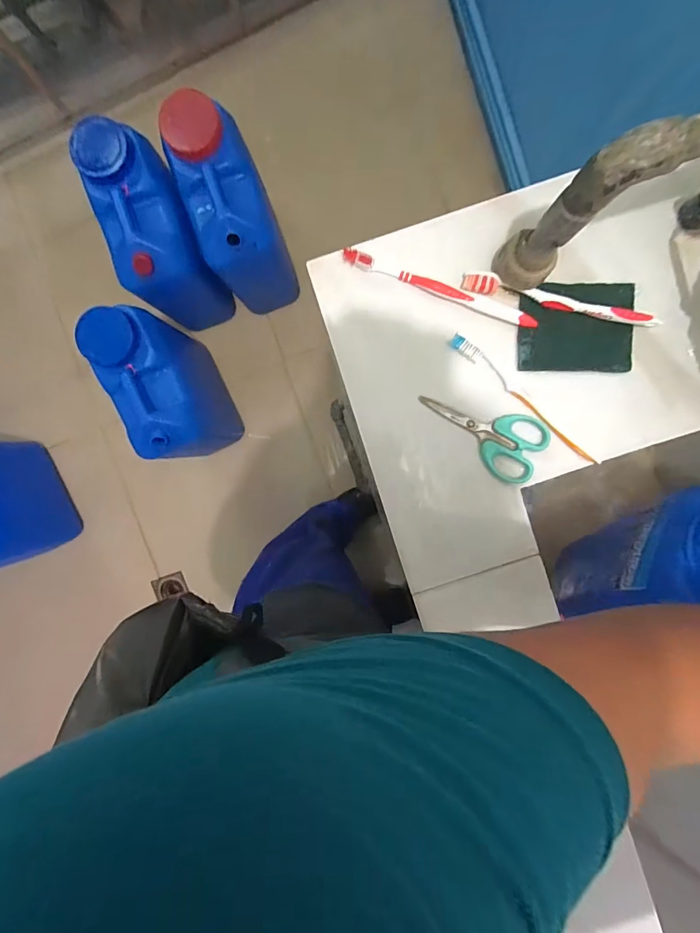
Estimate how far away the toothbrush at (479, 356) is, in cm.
39.8
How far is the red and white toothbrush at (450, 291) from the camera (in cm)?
39.2
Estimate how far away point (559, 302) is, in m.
0.382
